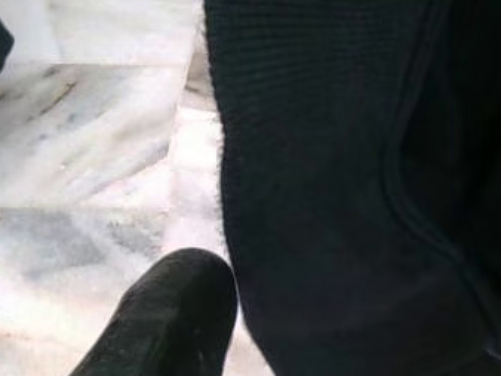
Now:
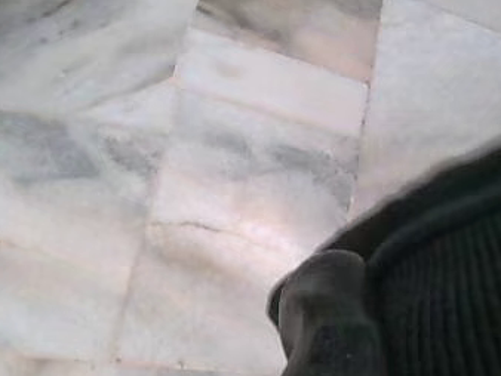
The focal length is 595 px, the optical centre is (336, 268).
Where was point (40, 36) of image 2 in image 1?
[39, 133]
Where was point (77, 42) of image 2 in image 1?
[74, 134]
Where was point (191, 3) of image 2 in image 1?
[179, 84]
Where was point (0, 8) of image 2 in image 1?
[0, 111]
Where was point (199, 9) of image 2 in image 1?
[187, 89]
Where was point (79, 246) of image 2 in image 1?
[91, 332]
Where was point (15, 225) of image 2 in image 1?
[28, 318]
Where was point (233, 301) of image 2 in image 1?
[245, 370]
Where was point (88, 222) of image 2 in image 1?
[97, 308]
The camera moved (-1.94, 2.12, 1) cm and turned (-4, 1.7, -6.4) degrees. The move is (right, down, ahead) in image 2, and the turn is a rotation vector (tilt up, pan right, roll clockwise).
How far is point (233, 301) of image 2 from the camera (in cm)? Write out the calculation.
Same point in image 1: (245, 370)
Lens distortion: small
Without the rotation = (245, 370) rotated by (4, -1.7, 6.4) degrees = (219, 317)
Parallax in y = 317 − 301 = 16 px
Pixels from centre = 317 − 268 = 49 px
Depth = (focal length × move down − pixels from centre × move ahead) / parallax = (595 × 2.12 − 49 × 1) / 16 = (1261.4 − 49) / 16 = 1212.4 / 16 = 75.8 cm
